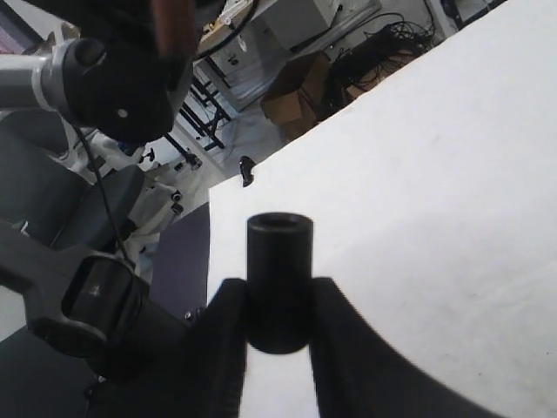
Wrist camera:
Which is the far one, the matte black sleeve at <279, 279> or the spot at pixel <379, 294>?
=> spot at pixel <379, 294>
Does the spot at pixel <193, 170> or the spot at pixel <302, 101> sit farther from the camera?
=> spot at pixel <193, 170>
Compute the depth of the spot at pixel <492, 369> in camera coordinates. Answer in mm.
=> 316
